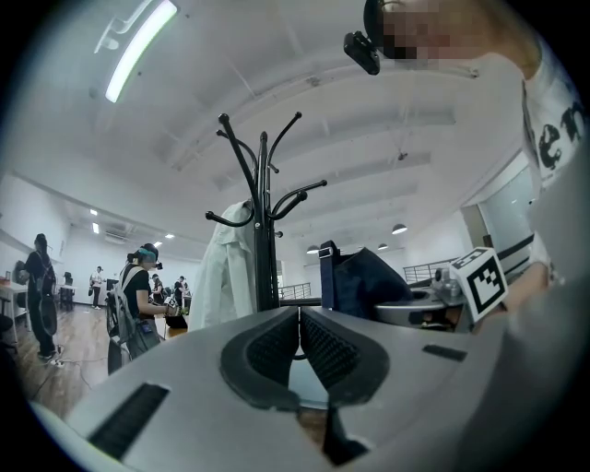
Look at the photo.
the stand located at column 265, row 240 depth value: 31.0 centimeters
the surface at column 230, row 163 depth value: 255.2 centimeters
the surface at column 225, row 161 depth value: 246.5 centimeters
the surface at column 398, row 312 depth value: 14.8 centimeters
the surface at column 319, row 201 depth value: 426.3 centimeters
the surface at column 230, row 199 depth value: 365.4 centimeters
